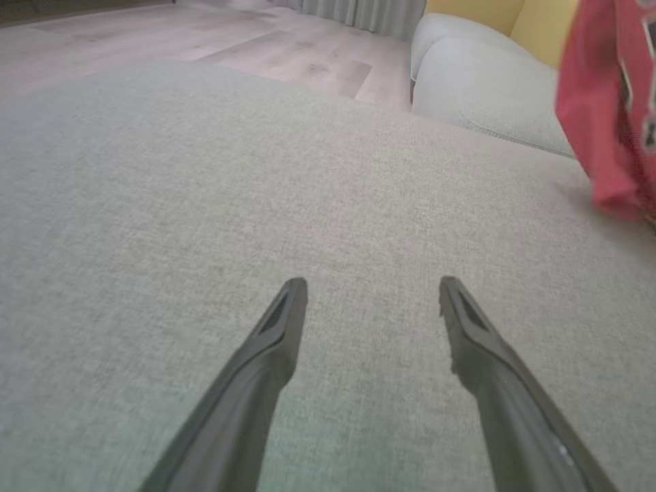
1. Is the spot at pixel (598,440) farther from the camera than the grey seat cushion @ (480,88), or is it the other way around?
the grey seat cushion @ (480,88)
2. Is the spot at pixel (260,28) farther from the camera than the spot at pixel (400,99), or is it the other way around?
the spot at pixel (260,28)
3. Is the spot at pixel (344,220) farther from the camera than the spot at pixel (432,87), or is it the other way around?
the spot at pixel (432,87)
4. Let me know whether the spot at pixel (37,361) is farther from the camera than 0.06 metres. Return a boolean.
true
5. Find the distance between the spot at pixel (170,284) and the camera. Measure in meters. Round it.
roughly 0.16 metres
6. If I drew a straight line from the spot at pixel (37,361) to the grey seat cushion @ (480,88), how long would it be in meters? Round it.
roughly 0.81 metres
